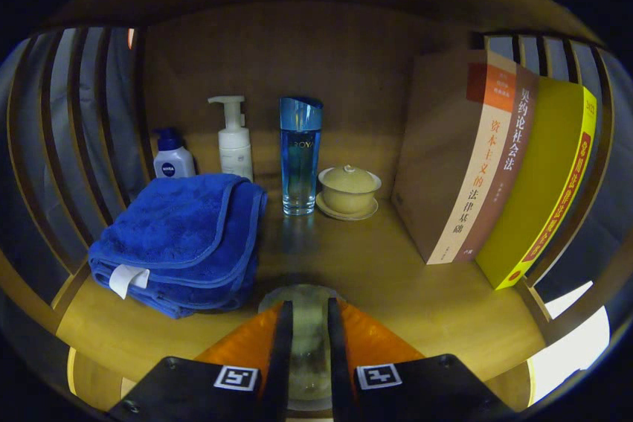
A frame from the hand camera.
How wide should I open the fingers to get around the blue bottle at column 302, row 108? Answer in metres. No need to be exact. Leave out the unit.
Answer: 0.05
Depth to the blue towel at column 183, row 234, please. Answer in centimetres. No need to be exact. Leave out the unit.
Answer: 20
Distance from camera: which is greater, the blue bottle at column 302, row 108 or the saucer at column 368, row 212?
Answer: saucer
